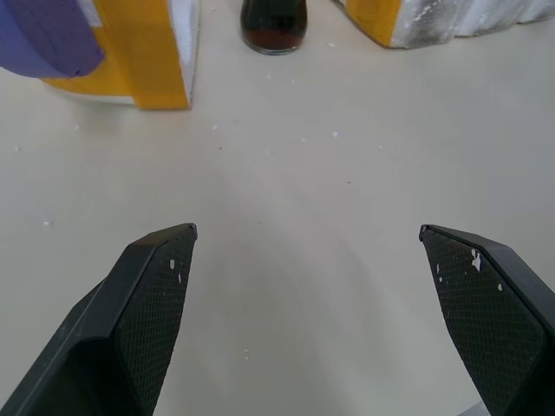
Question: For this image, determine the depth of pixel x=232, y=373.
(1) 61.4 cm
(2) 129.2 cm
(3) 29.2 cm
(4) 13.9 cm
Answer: (4) 13.9 cm

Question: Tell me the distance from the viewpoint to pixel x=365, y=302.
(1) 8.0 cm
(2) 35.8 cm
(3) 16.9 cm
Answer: (3) 16.9 cm

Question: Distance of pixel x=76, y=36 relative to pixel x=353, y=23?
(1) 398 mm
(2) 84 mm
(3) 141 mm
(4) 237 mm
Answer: (4) 237 mm

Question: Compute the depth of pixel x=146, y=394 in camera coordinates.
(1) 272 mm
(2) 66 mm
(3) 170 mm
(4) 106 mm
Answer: (2) 66 mm

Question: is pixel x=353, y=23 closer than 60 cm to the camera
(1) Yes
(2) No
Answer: (1) Yes

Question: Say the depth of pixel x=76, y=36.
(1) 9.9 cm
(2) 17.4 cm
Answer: (2) 17.4 cm

